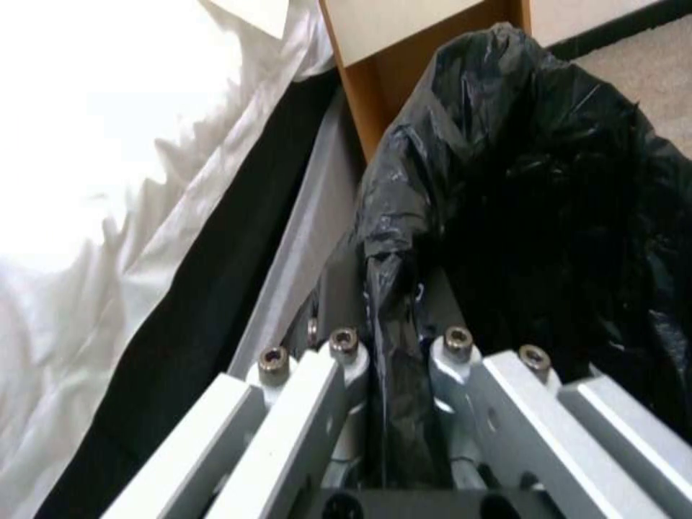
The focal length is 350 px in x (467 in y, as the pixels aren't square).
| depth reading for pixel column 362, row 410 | 4 inches |
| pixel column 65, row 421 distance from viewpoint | 10 inches |
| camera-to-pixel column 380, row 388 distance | 4 inches |
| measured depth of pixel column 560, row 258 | 7 inches |
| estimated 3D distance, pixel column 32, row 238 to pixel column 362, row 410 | 11 inches |
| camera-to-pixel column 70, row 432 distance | 10 inches |
